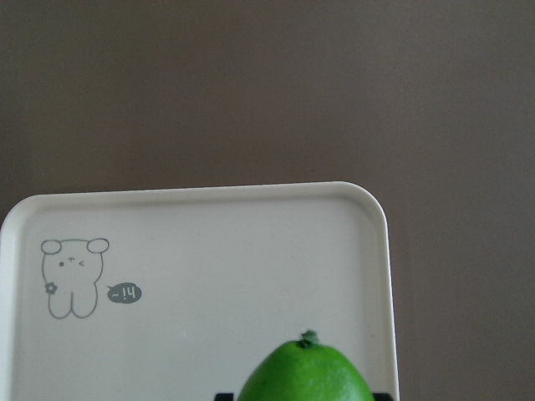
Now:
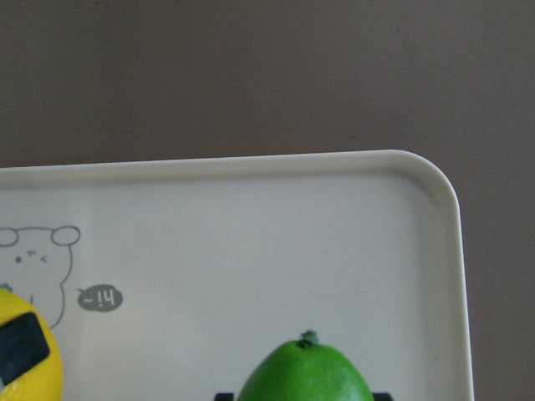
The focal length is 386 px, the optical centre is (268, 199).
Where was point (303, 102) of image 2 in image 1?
[276, 145]
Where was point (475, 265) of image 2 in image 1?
[401, 266]
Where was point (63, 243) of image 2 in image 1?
[96, 251]
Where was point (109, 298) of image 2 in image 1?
[131, 293]
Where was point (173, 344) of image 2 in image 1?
[179, 327]
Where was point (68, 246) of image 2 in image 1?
[100, 253]
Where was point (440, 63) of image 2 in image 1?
[378, 116]
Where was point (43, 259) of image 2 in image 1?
[80, 263]
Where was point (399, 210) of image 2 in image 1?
[346, 226]
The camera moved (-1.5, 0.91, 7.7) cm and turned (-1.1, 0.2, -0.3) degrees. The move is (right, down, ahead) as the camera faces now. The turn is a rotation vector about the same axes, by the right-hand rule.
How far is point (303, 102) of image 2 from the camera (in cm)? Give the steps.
Same point in image 1: (276, 145)
Lens distortion: small
Without the rotation = (276, 145) rotated by (1.1, -0.2, 0.3) degrees = (275, 137)
Parallax in y = 137 - 102 = 35 px
Pixels from centre = 137 - 199 = -62 px
Depth = (focal length * move down - pixels from centre * move ahead) / parallax = (386 * 0.91 - (-62) * 7.7) / 35 = (351.26 - (-477.4)) / 35 = 828.66 / 35 = 23.7 cm
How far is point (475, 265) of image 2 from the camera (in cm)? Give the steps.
Same point in image 1: (401, 266)
Lens distortion: small
Without the rotation = (401, 266) rotated by (1.1, -0.2, 0.3) degrees = (399, 259)
Parallax in x = 399 - 475 = -76 px
Pixels from centre = 399 - 268 = 131 px
Depth = (focal length * move right - pixels from centre * move ahead) / parallax = (386 * (-1.5) - 131 * 7.7) / (-76) = (-579 - 1008.7) / (-76) = -1587.7 / (-76) = 20.9 cm
